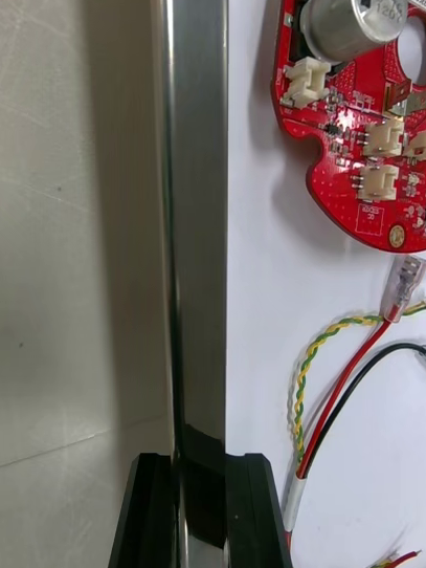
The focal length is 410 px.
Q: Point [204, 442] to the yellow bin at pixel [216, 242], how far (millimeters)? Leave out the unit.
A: not visible
Q: point [4, 77] or point [385, 363] nearer to camera
A: point [4, 77]
Q: Estimate how far the circuit board at pixel [368, 171] lies from point [38, 346] in the physical scene. [millimeters] Leave out the unit.
A: 91
Q: In this picture, how far from the camera is point [390, 529] (millimeters)? Leave out the unit.
A: 198
